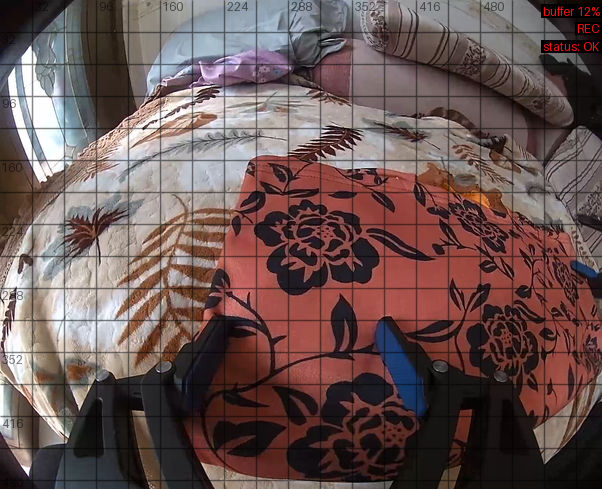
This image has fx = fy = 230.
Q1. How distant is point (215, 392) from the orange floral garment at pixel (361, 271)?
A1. ~0.101 metres

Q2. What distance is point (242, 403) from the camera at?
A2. ~0.086 metres

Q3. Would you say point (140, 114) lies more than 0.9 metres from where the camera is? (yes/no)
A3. No

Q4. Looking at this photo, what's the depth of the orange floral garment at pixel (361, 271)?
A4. ~0.130 metres

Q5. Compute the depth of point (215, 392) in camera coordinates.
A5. ~0.088 metres

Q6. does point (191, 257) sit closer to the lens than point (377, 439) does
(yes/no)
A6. No

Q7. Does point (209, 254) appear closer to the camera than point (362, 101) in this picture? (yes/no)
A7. Yes

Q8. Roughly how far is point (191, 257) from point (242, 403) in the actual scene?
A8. ~0.108 metres

